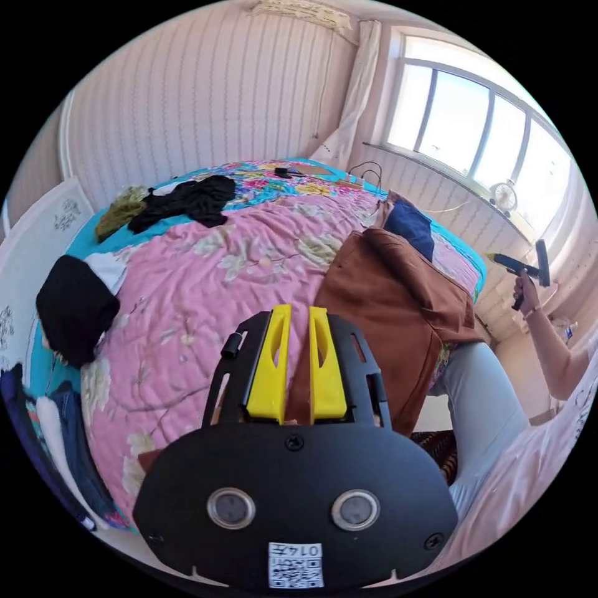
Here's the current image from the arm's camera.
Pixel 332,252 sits 21 in from the camera.
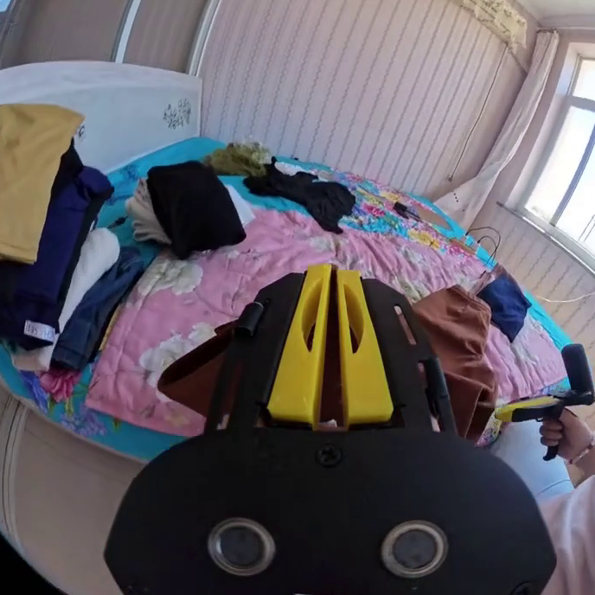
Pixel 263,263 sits 29 in from the camera.
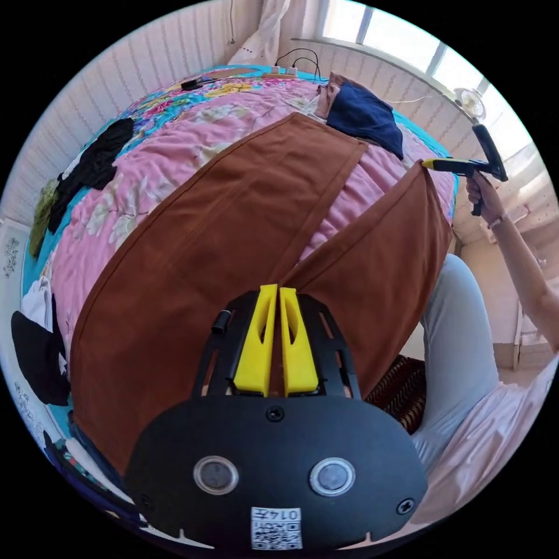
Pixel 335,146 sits 11 in from the camera.
